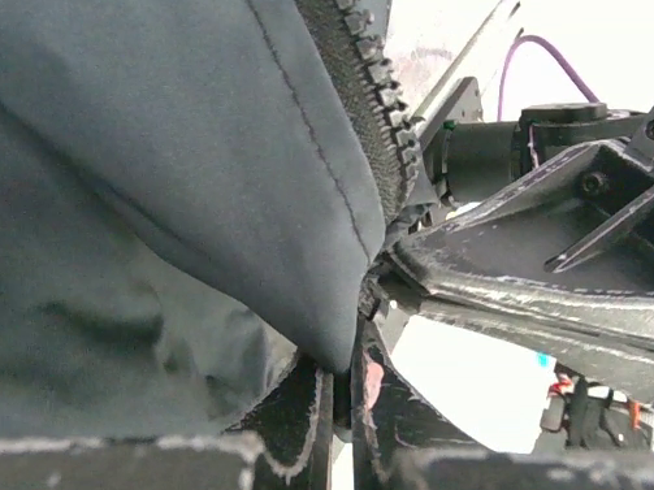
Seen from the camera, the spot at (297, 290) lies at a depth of 10 cm.
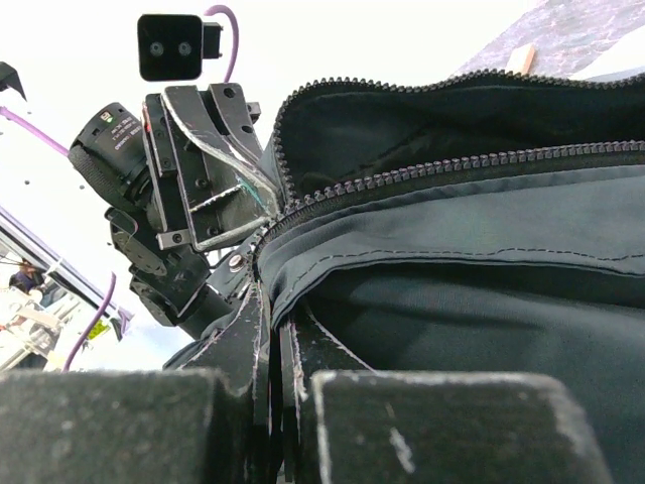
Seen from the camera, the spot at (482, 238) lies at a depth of 14 cm.
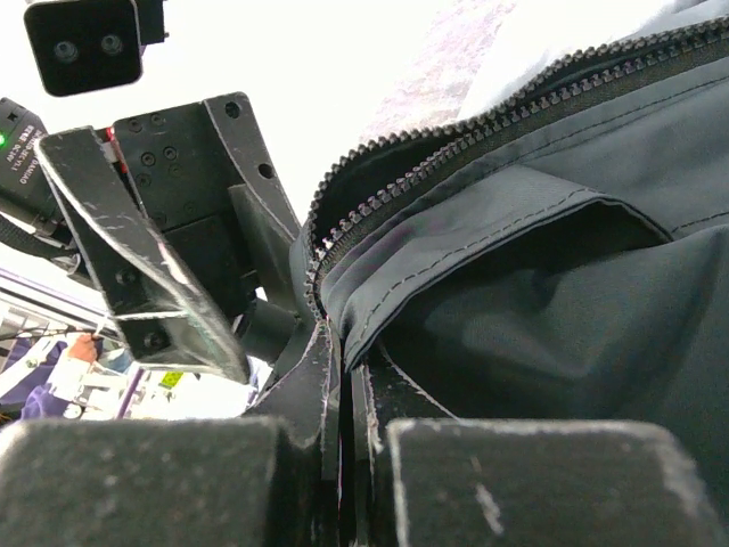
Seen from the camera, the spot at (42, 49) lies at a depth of 20 cm.
